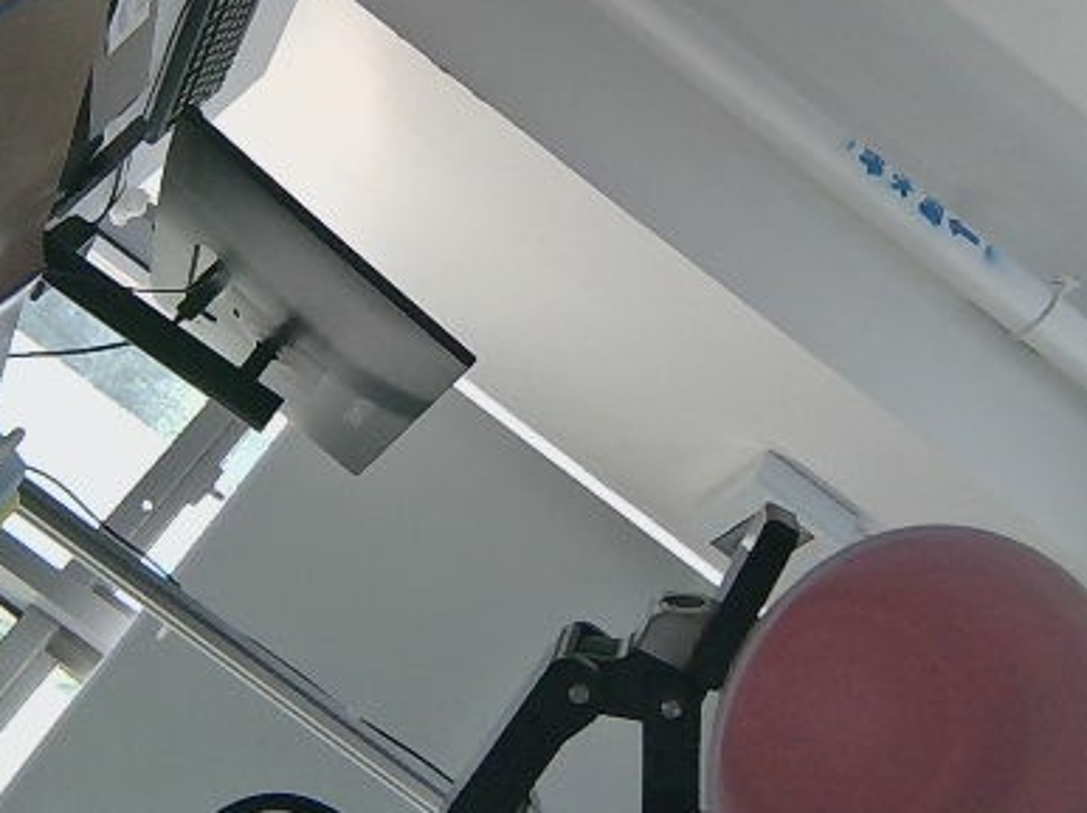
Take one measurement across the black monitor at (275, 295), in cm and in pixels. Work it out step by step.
True size ~ 30.9 cm
Endpoints: (161, 195), (415, 418)
Apparent size = sqrt((415 - 161)**2 + (418 - 195)**2) = 338 px
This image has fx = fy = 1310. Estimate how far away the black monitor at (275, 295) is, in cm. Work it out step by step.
Distance = focal length * true size / apparent size = 1310 * 30.9 / 338 = 119.8 cm
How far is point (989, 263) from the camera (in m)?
2.588
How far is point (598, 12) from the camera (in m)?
2.635
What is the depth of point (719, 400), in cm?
269.4
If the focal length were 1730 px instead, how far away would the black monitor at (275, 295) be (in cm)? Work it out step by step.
Distance = focal length * true size / apparent size = 1730 * 30.9 / 338 = 158.2 cm
